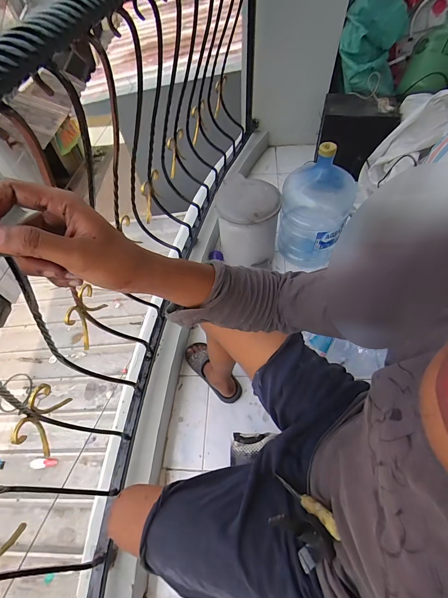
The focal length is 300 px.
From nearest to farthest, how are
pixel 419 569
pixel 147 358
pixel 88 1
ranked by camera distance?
pixel 419 569 < pixel 88 1 < pixel 147 358

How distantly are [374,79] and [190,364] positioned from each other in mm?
1662

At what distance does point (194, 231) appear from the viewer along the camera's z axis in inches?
54.14

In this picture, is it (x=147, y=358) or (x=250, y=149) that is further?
(x=250, y=149)

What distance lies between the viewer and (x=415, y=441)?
9.73 inches

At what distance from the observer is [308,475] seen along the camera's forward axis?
0.482m

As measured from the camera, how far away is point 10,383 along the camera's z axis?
89.73 inches

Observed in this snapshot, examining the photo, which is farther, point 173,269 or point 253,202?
point 253,202

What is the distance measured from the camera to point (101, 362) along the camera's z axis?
2286mm

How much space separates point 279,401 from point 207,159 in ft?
4.570

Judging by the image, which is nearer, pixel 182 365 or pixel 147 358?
pixel 147 358

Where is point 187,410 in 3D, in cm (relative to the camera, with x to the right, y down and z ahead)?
(-12.5, 38.2, 101.7)

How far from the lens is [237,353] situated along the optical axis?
0.661 m

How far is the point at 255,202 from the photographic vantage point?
3.647ft

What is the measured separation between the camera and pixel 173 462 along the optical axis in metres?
0.921

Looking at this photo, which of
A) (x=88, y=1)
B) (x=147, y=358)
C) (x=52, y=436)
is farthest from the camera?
(x=52, y=436)

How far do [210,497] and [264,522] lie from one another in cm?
9.6

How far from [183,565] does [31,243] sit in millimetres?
531

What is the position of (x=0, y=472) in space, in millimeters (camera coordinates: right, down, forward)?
(-1467, 1138, 1938)

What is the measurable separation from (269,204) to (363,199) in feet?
1.957

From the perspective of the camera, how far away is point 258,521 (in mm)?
471

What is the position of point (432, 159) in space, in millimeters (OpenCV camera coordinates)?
(866, -581, 1228)

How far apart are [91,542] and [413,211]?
1.713 meters
